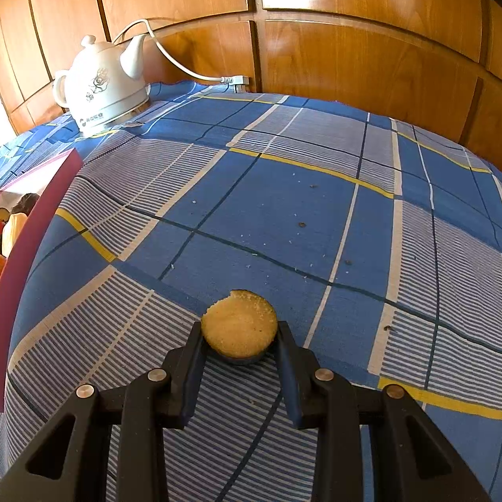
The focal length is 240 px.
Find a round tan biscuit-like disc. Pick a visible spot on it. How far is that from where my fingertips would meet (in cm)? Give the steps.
Where the fingertips would meet: pixel (242, 331), depth ≈ 12.9 cm
Round tan biscuit-like disc: pixel (239, 328), depth ≈ 10.5 cm
Forward = object depth − fingertip depth = 10.5 − 12.9 = -2.4 cm
Right of the fingertips ≈ -0.1 cm
Down from the fingertips ≈ -0.8 cm
Total distance = √(forward² + right² + down²) = √((-2.4)² + (-0.1)² + (-0.8)²) = 2.5 cm
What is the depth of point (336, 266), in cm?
14.3
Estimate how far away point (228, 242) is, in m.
0.161
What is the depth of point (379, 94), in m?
0.276
